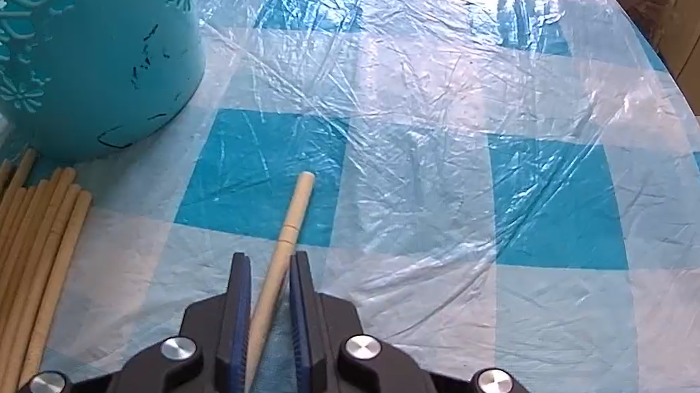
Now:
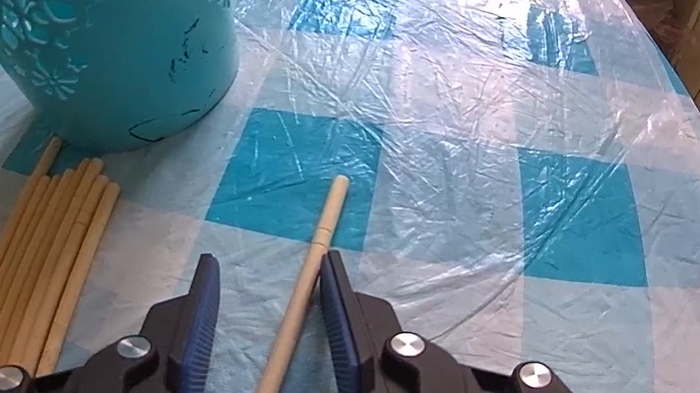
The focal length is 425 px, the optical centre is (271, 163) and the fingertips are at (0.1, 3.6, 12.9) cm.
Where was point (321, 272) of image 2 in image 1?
[288, 269]
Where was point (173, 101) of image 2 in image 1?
[138, 107]
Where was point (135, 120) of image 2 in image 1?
[102, 127]
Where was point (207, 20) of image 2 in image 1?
[166, 26]
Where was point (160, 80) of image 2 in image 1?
[124, 87]
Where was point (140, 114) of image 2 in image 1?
[107, 122]
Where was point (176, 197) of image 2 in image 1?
[145, 202]
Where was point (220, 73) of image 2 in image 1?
[185, 76]
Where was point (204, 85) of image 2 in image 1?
[169, 89]
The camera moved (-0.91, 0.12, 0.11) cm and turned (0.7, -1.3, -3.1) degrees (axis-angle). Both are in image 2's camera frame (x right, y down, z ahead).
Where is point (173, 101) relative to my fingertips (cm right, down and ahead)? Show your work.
Match in image 1: (138, 107)
Lens distortion: too large to triangulate
Depth by eye ≈ 15.9 cm
Right of the camera ≈ -3.8 cm
Down from the camera ≈ -2.4 cm
Offset = (right, down, depth) - fingertips = (-3.8, -2.4, 15.9) - (0.1, 3.6, 12.9) = (-3.9, -6.0, 3.0) cm
Between the fingers? no
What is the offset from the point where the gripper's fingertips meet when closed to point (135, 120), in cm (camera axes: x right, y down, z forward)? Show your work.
Match in image 1: (102, 127)
Lens distortion: too large to triangulate
Depth by eye ≈ 15.6 cm
Right of the camera ≈ -5.2 cm
Down from the camera ≈ -1.7 cm
Offset = (right, down, depth) - fingertips = (-5.2, -1.7, 15.6) - (0.1, 3.6, 12.9) = (-5.3, -5.3, 2.7) cm
Between the fingers? no
